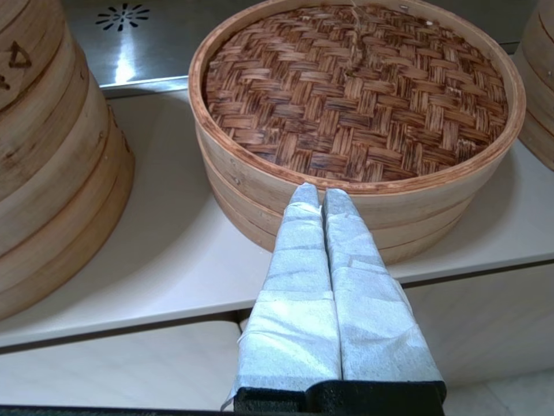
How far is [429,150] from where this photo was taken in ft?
0.910

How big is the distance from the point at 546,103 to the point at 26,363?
1.852 ft

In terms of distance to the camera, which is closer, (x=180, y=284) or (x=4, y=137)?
(x=4, y=137)

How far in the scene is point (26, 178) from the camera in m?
0.260

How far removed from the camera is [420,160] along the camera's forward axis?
0.274 metres

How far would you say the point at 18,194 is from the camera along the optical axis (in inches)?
10.22

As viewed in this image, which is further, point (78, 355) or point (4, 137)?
point (78, 355)

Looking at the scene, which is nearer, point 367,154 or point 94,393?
point 367,154

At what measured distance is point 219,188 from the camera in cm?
34.6

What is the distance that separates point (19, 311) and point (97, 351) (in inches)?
3.05

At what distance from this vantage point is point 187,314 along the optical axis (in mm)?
330

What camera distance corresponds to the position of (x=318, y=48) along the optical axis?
347 millimetres

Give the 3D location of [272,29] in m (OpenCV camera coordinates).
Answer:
(-0.005, -0.176, 0.372)

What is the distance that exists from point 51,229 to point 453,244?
13.67 inches

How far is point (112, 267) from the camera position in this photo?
0.354 meters

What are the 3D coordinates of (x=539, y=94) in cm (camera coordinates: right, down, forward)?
(26.7, -11.6, 37.3)

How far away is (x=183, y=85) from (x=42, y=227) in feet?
0.959

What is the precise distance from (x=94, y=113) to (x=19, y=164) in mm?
102

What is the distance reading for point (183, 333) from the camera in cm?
35.6

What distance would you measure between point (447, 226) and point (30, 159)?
32.6cm

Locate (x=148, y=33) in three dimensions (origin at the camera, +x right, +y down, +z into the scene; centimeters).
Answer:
(-19.9, -27.0, 58.9)
